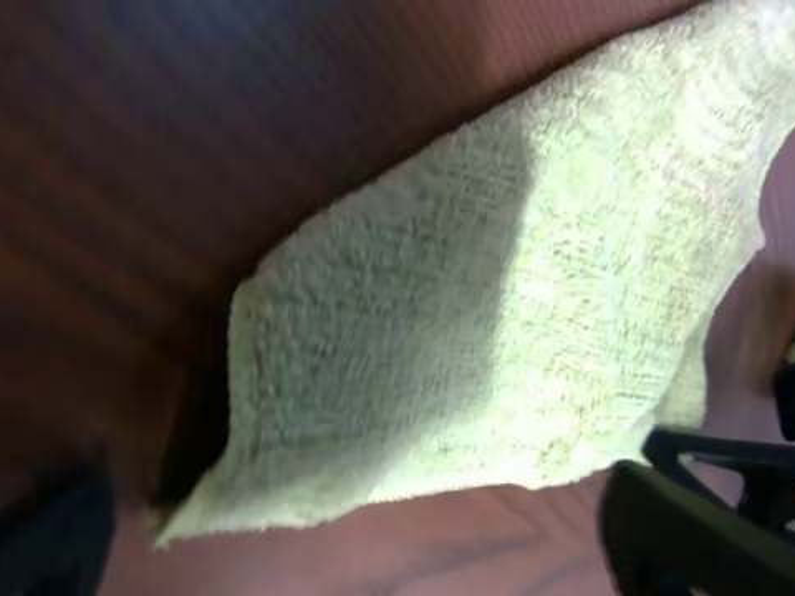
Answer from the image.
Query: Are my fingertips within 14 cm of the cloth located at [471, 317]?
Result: yes
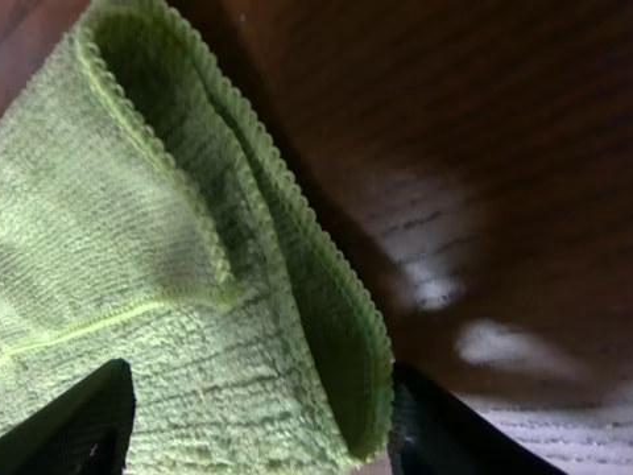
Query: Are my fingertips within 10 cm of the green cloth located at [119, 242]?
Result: yes
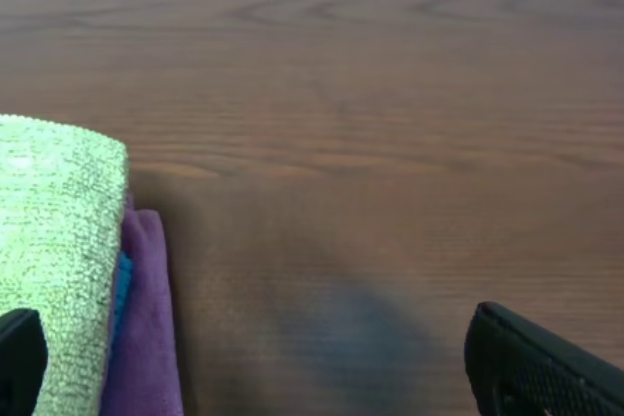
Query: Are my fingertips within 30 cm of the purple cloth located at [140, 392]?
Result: yes
